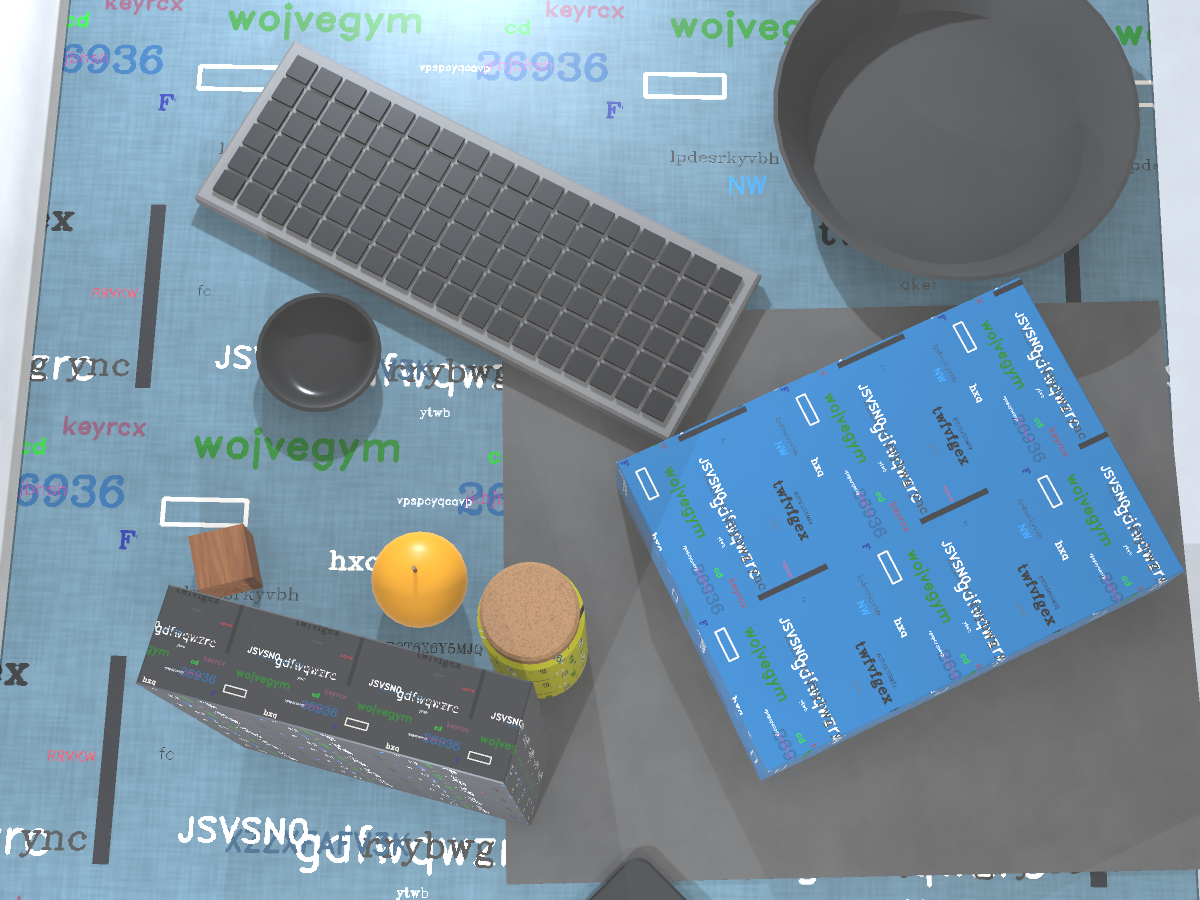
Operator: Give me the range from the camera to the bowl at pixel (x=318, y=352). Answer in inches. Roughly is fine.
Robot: Close to 50 inches.
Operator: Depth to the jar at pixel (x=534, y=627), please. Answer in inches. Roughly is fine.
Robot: Roughly 42 inches from the viewpoint.
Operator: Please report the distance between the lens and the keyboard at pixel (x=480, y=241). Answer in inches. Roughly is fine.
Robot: Roughly 50 inches.
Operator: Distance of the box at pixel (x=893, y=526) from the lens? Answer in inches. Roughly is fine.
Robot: Approximately 46 inches.
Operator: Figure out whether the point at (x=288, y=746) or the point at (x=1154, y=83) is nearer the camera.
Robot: The nearer one is the point at (x=288, y=746).
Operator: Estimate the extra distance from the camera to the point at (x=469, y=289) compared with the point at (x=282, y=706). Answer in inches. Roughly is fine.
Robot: Roughly 13 inches.
